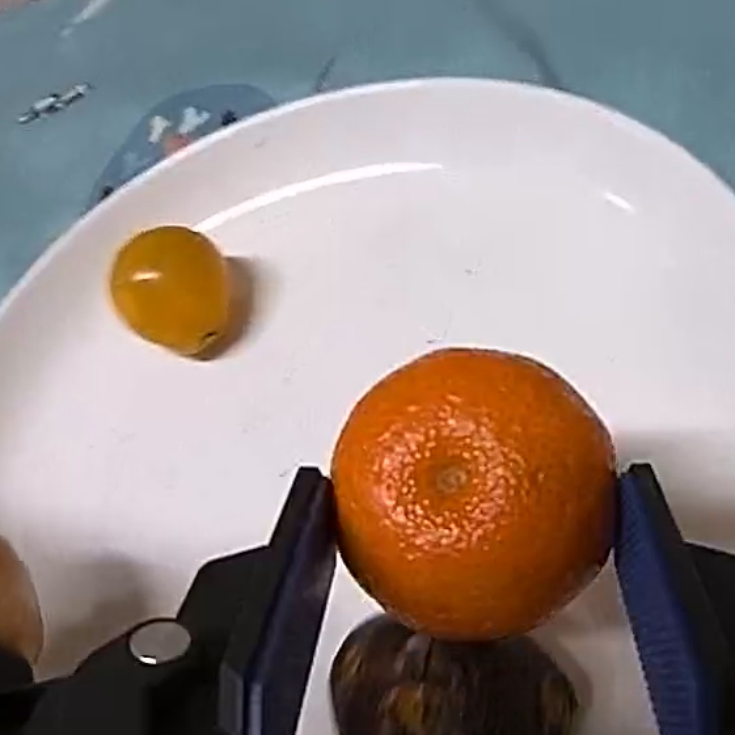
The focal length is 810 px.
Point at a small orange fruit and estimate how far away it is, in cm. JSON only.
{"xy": [473, 472], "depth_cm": 10.8}
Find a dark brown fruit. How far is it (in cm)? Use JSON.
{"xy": [443, 726], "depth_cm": 13.0}
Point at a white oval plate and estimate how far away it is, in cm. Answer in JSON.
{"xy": [408, 218], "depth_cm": 25.0}
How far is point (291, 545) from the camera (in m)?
0.098
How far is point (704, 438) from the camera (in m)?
0.174
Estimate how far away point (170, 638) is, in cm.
7.6
